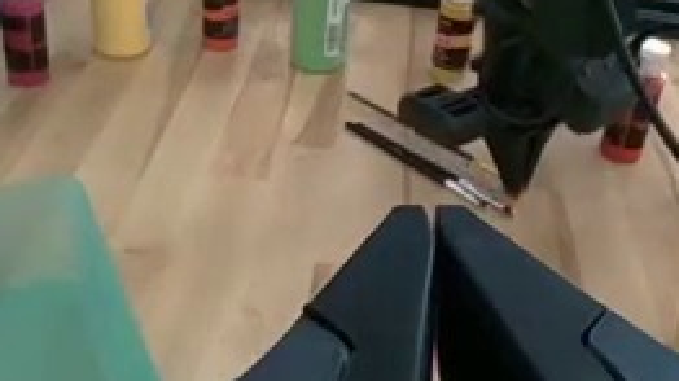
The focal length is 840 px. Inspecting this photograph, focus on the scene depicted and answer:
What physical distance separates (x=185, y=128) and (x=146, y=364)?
0.281 metres

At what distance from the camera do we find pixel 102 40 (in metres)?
0.727

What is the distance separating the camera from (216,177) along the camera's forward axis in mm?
612

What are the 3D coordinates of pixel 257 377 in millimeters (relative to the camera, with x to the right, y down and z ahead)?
(-6, 14, 66)

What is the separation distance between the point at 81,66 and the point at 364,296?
68.7 centimetres

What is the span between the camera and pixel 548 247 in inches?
22.85

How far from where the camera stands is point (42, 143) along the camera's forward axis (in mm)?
626

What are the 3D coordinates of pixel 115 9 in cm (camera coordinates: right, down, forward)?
(-18.8, -15.3, 70.3)

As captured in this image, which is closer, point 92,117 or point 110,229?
point 110,229

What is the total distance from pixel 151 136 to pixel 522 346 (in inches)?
23.51

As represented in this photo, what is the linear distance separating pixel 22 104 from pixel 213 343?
29.3 centimetres

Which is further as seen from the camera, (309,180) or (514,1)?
(309,180)

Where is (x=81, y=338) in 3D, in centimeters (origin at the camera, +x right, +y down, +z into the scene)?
(-14.3, 8.1, 48.2)

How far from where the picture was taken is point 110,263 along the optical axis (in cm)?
45.6

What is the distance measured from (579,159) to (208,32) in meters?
0.341

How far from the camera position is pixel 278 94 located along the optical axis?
2.325 ft

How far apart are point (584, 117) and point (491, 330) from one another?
46.2cm

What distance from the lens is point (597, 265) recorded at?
57.0 centimetres

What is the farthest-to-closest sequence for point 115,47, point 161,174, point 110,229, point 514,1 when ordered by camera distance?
point 115,47, point 161,174, point 110,229, point 514,1

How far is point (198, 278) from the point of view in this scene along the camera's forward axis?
529mm

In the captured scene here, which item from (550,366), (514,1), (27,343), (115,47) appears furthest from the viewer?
(115,47)

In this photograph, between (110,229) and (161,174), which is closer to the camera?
(110,229)

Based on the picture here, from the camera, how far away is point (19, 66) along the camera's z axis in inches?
26.52
